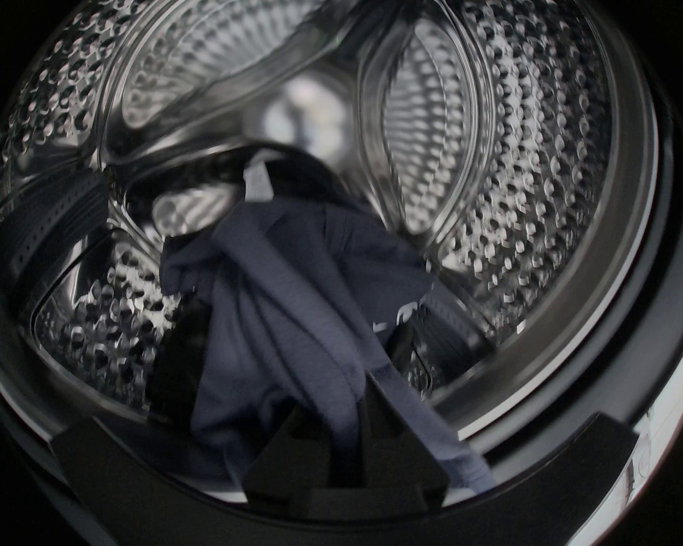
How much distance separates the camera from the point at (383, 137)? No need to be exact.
Around 163 mm.
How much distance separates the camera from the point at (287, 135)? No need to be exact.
Around 144 mm.
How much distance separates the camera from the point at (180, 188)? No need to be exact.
Around 148 mm.
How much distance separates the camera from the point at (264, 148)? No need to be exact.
Around 148 mm.
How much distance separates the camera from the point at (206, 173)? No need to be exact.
Around 149 mm.
